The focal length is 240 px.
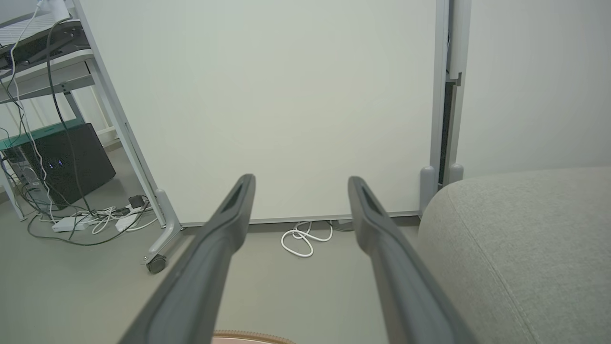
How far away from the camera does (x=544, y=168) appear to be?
65.3 cm

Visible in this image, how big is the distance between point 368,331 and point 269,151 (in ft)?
1.83

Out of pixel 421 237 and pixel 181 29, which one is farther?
pixel 181 29

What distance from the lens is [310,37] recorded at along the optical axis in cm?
59.9

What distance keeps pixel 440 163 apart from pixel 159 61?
2.961ft

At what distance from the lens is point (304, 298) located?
2.135 feet

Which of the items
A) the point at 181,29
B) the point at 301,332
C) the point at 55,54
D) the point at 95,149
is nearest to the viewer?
the point at 301,332

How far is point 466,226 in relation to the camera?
0.34 m

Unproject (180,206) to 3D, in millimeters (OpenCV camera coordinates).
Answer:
(-487, 140, 924)

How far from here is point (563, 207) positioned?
11.56 inches

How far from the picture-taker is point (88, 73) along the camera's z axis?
886 mm

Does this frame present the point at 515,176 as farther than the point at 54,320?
No

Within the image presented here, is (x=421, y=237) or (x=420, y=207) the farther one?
(x=420, y=207)

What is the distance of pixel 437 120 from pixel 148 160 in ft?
3.17

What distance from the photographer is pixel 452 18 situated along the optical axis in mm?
542

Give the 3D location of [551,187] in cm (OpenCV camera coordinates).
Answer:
(37.9, 2.5, 33.8)

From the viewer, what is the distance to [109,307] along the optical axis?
71.9cm

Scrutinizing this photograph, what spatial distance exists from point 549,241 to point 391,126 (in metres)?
0.47

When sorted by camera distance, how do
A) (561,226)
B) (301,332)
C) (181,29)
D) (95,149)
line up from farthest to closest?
(95,149) > (181,29) > (301,332) > (561,226)

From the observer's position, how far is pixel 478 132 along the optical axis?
2.104 ft

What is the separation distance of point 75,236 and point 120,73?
97.7cm

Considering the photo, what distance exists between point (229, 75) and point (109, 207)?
1.38 metres

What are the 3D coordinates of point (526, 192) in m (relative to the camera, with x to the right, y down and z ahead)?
(0.340, 0.033, 0.342)
